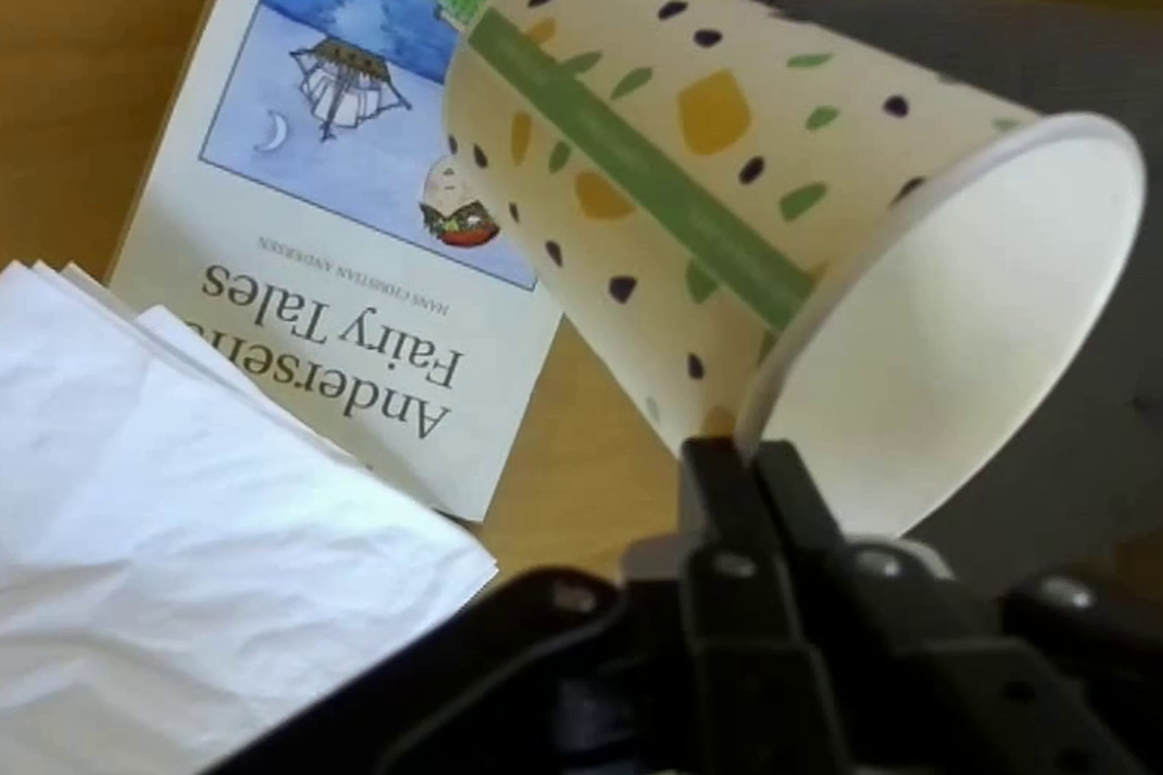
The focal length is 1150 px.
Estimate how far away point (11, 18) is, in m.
0.306
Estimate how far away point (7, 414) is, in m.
0.295
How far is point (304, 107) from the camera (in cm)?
31.1
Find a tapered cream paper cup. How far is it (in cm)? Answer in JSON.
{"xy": [822, 237], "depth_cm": 15.4}
